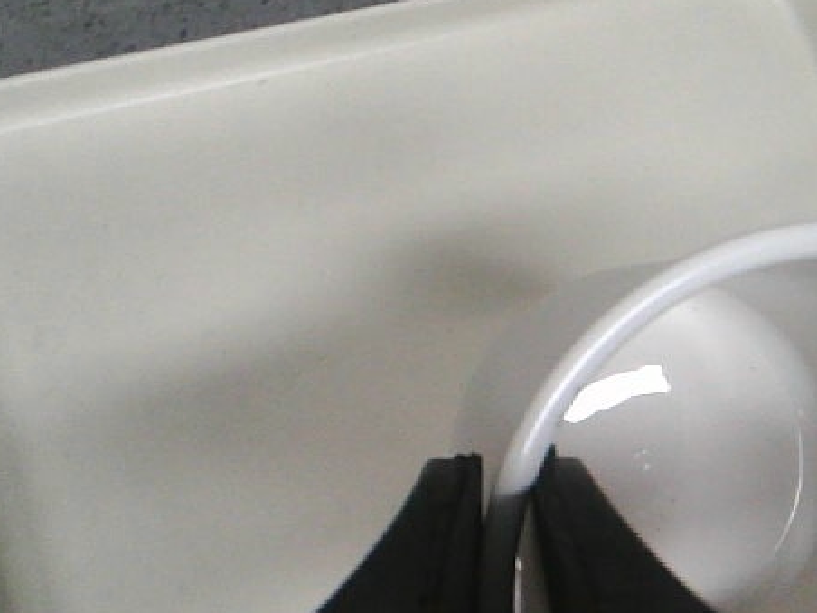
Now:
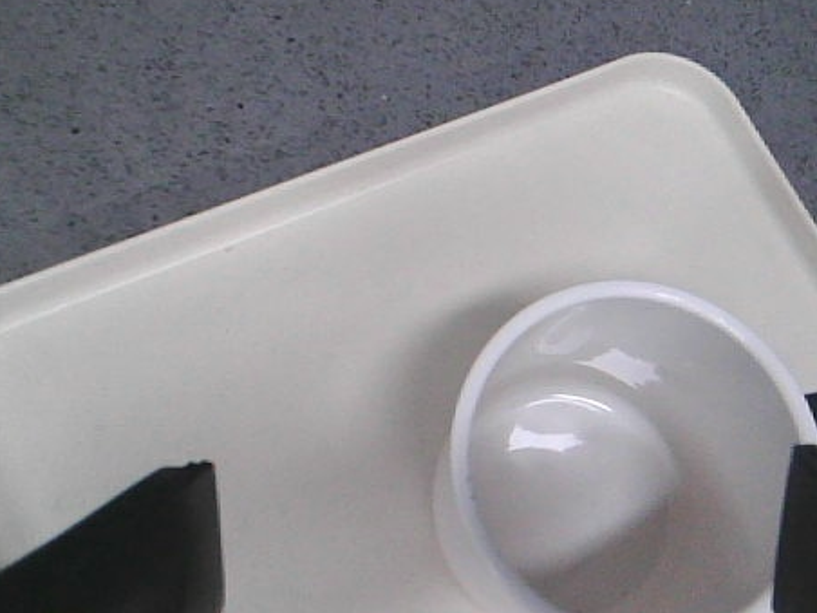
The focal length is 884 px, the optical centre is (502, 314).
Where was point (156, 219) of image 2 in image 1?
[184, 35]
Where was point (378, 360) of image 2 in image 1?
[415, 230]
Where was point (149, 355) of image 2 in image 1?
[164, 185]
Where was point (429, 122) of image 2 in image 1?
out of view
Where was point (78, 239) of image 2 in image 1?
[95, 43]
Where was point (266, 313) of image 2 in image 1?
[298, 160]
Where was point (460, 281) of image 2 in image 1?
[511, 158]
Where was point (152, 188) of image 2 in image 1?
[183, 0]
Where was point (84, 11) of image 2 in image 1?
out of view
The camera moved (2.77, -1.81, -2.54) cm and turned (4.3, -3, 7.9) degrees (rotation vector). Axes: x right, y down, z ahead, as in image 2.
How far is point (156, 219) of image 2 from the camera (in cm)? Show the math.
Match in image 1: (184, 35)
Lens distortion: small
Corrected for the turn = (184, 35) rotated by (-4.3, 3, -7.9) degrees = (211, 152)
Shift in y = 152 − 219 = -67 px
Pixels from centre = 152 − 314 = -162 px
Depth = (focal length × move down − pixels from centre × move ahead) / shift = (884 × (-1.81) − (-162) × (-2.54)) / (-67) = (-1600.04 − 411.48) / (-67) = -2011.52 / (-67) = 30.0 cm
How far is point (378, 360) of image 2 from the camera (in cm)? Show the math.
Match in image 1: (415, 230)
Lens distortion: small
Corrected for the turn = (415, 230) rotated by (-4.3, 3, -7.9) degrees = (456, 306)
Shift in x = 456 − 378 = 78 px
Pixels from centre = 456 − 502 = -46 px
Depth = (focal length × move right − pixels from centre × move ahead) / shift = (884 × 2.77 − (-46) × (-2.54)) / 78 = (2448.68 − 116.84) / 78 = 2331.84 / 78 = 29.9 cm
